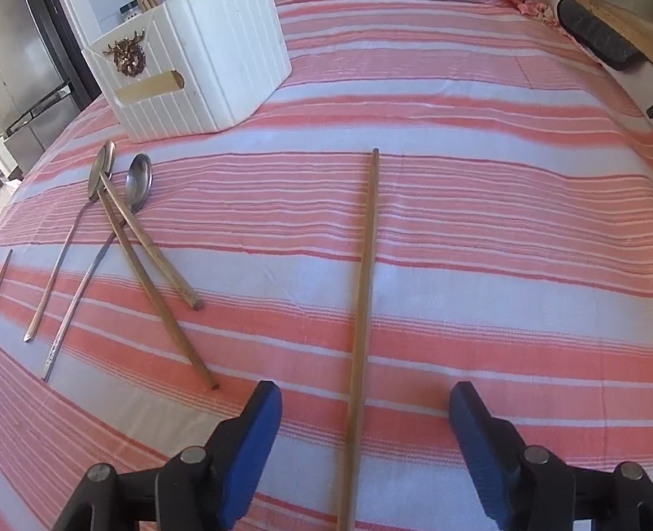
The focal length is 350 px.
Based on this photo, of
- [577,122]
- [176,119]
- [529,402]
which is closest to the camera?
[529,402]

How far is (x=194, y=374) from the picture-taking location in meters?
0.144

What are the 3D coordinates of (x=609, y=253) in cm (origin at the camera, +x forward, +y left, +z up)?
(13.0, -14.1, 0.9)

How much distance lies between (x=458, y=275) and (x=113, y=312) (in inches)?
7.51

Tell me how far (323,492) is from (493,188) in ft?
0.554

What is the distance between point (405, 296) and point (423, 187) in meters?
0.070

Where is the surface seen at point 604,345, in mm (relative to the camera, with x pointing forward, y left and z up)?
(107, -117, -32)

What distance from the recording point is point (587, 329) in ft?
0.373

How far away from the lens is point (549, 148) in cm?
18.1

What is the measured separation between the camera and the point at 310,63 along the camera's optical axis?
32.0cm

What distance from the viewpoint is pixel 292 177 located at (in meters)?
0.208

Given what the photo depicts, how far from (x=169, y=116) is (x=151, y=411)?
24.4 centimetres

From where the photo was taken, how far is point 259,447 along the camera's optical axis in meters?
0.090

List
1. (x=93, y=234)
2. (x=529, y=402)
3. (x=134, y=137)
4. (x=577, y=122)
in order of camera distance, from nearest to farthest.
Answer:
(x=529, y=402), (x=577, y=122), (x=93, y=234), (x=134, y=137)

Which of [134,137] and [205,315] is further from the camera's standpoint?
[134,137]

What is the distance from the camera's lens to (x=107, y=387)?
0.487ft

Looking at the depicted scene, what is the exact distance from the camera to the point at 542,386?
10.7 cm

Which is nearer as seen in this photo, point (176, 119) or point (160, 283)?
point (160, 283)

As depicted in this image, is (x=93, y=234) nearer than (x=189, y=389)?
No

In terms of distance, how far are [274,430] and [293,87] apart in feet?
0.941

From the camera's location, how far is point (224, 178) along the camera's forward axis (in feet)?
0.733

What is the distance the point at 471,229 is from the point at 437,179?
0.041 m

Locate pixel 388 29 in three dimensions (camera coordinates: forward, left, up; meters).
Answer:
(0.357, -0.069, 0.302)
